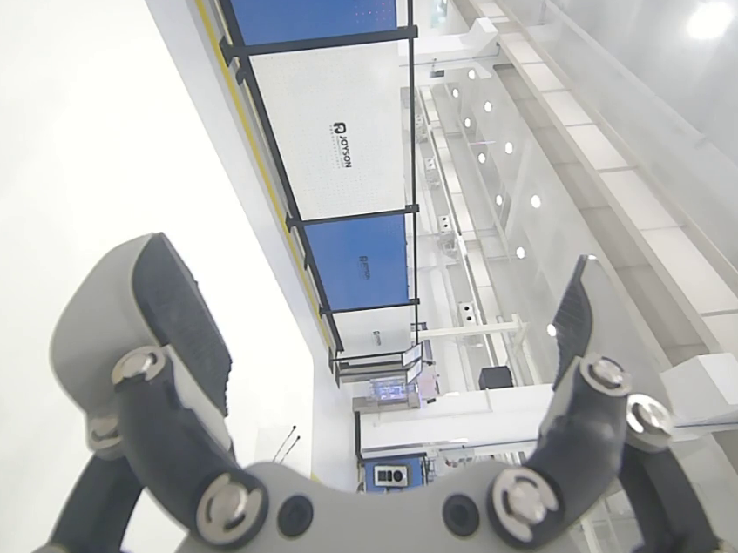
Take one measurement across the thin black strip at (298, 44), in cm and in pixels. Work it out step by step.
Actual size ≈ 89.0 cm
Edge pixels: (232, 52), (417, 31)
Size in the image = sqrt((417 - 232)^2 + (52 - 31)^2) = 186 px
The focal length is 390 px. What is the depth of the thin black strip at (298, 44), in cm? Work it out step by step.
Distance = focal length * actual size / size in the image = 390 * 89.0 / 186 = 186.6 cm
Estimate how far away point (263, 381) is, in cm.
61.6
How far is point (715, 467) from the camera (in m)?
3.07
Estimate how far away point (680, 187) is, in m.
3.64
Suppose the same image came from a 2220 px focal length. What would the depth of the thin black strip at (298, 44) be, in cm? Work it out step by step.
Distance = focal length * actual size / size in the image = 2220 * 89.0 / 186 = 1062.3 cm
